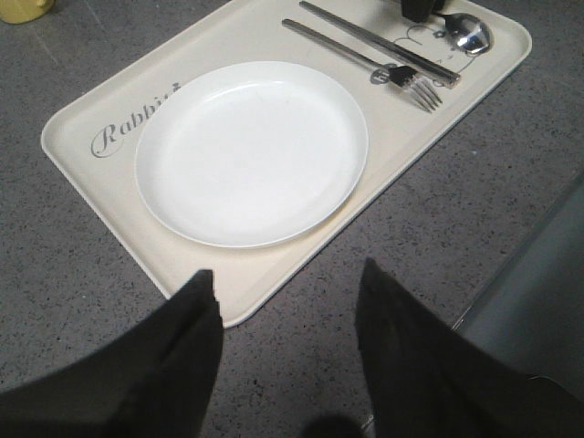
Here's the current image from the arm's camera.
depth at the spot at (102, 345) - 30.0 cm
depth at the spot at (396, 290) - 10.2 cm
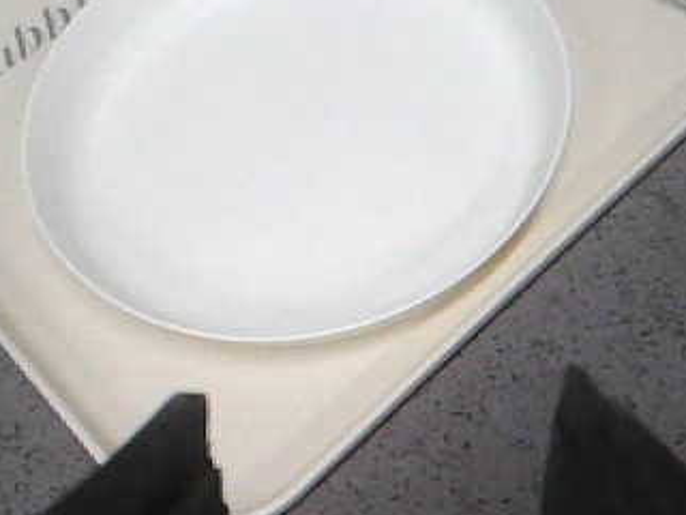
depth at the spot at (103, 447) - 31.0 cm
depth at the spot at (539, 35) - 36.0 cm
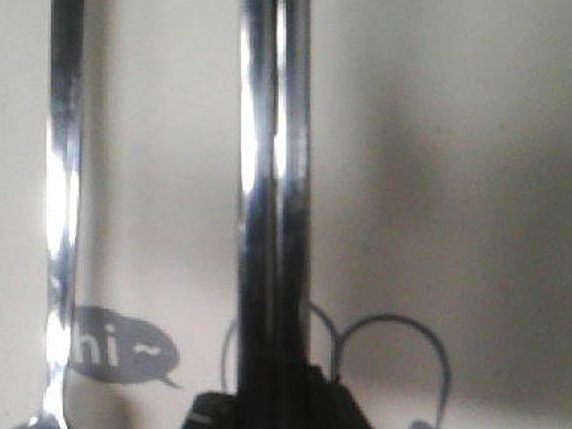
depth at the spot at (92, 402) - 16.7 cm
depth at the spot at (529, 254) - 13.7 cm
